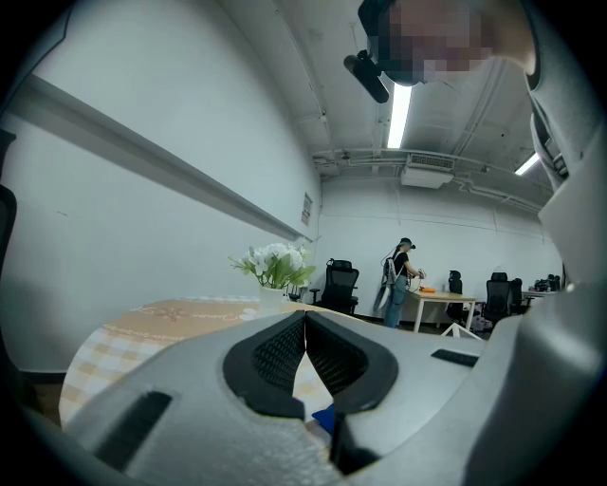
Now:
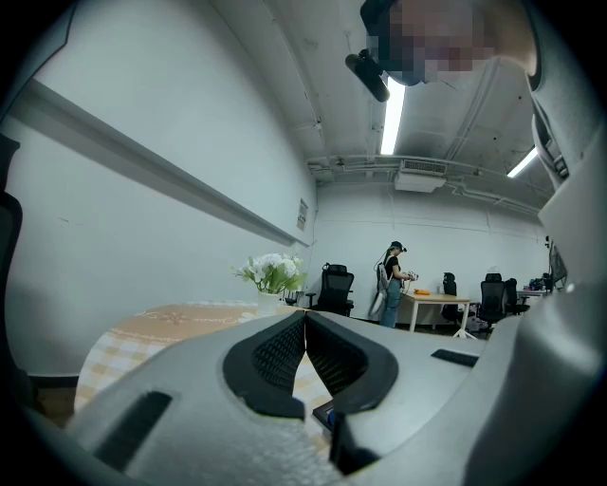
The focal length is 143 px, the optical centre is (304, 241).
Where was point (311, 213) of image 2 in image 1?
[316, 207]
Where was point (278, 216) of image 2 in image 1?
[282, 210]
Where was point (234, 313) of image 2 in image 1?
[235, 309]
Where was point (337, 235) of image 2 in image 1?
[341, 231]
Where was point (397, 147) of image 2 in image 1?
[404, 141]
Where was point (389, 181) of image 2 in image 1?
[395, 176]
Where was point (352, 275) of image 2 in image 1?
[357, 271]
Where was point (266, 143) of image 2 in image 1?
[270, 135]
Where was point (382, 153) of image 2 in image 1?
[389, 147]
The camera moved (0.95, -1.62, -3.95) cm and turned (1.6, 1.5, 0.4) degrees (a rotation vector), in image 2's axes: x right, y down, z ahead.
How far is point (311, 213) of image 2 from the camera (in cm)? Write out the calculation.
In image 1: (316, 207)
Lens distortion: small
Corrected for the turn = (316, 207) rotated by (-1.6, -1.5, -0.4) degrees = (312, 211)
Parallax in y = 211 - 213 = -2 px, too small to triangulate
Estimated depth ≈ 301.4 cm
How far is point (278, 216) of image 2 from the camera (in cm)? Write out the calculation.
In image 1: (282, 210)
Lens distortion: small
Corrected for the turn = (282, 210) rotated by (-1.6, -1.5, -0.4) degrees = (278, 214)
Parallax in y = 214 - 216 = -2 px, too small to triangulate
Estimated depth ≈ 182.1 cm
